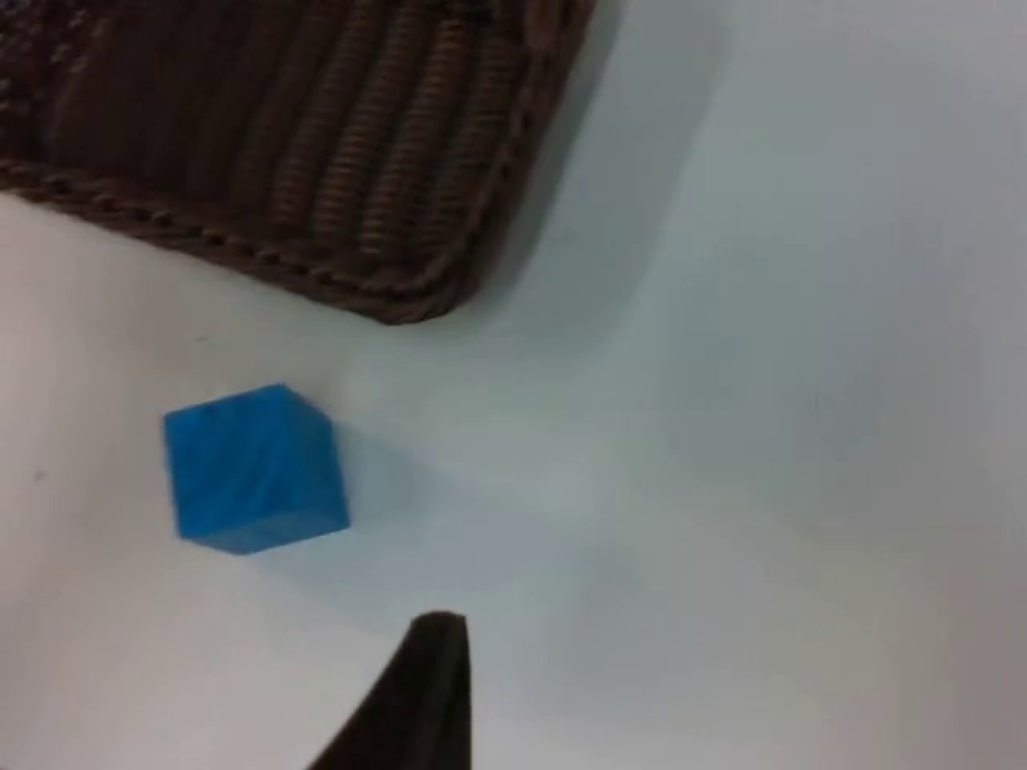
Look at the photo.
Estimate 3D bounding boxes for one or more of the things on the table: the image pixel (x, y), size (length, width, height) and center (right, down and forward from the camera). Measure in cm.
1. blue cube: [254, 470]; [5.1, 5.1, 4.8]; [-9.6, 3.6, 37.8] cm

